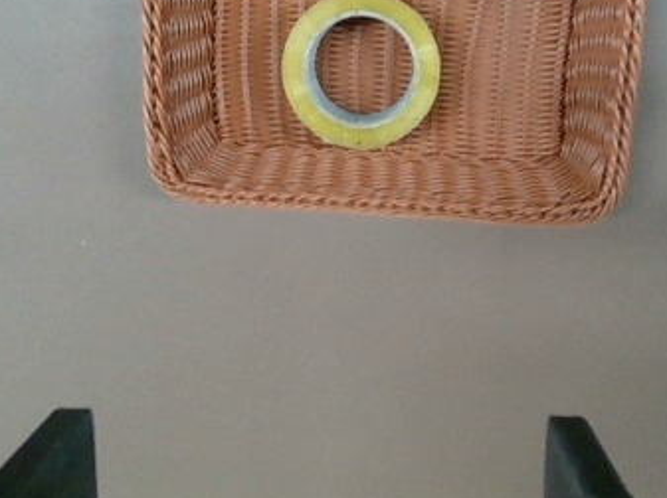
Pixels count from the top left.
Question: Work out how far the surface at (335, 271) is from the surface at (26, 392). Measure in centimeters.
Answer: Roughly 29.7 centimeters in a straight line.

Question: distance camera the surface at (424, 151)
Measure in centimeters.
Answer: 59.9 centimeters.

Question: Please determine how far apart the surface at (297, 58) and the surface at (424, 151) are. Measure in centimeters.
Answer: Roughly 12.8 centimeters.

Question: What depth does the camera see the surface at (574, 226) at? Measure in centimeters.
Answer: Somewhere near 61.0 centimeters.

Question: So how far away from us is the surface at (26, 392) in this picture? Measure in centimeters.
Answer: It's 70.0 centimeters away.

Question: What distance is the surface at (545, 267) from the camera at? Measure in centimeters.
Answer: That's 62.0 centimeters.

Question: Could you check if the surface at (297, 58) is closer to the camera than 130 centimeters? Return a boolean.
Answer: true

